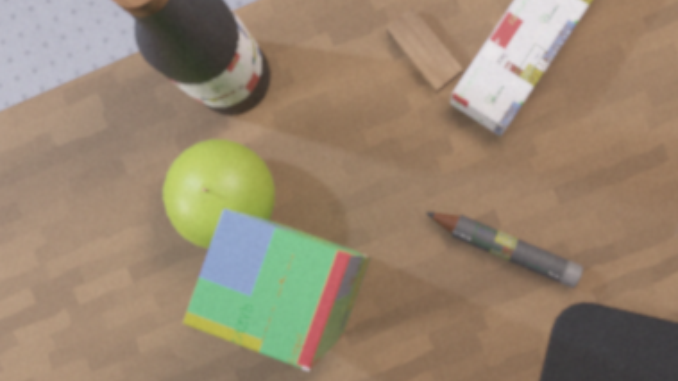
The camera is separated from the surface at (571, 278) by sixty-one centimetres.
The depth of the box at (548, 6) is sixty-one centimetres.
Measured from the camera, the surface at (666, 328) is sixty-one centimetres away.
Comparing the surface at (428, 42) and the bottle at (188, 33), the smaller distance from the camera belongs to the bottle at (188, 33).
